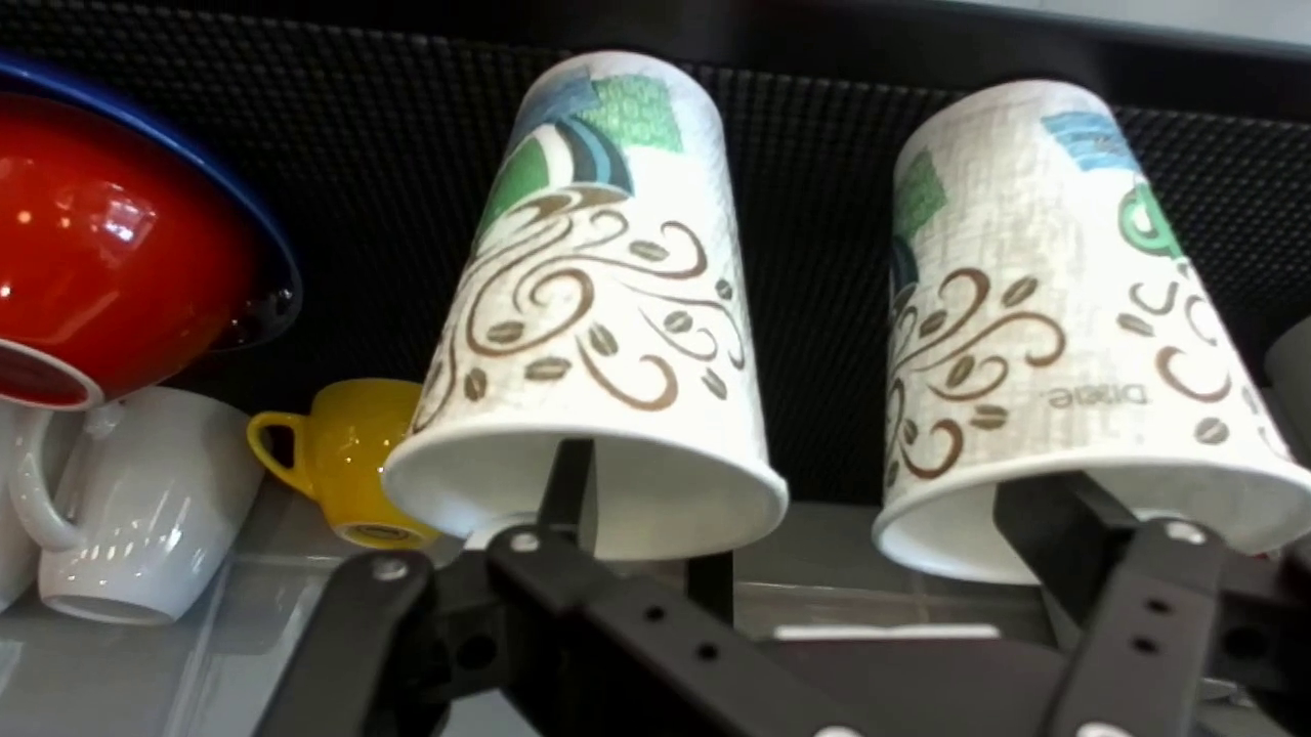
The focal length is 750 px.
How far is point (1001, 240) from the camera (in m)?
0.170
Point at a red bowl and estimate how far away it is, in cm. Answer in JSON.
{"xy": [123, 245], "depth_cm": 20.5}
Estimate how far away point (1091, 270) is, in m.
0.158
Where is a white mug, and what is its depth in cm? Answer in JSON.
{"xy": [153, 501], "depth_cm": 34.6}
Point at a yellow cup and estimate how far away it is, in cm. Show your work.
Location: (364, 462)
Edges: (329, 385), (350, 541)
Apparent size = sqrt((350 - 329)**2 + (541 - 385)**2) = 157 px
True size ~ 7.4 cm
Distance = focal length * true size / apparent size = 750 * 7.4 / 157 = 35.4 cm
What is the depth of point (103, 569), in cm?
33.2
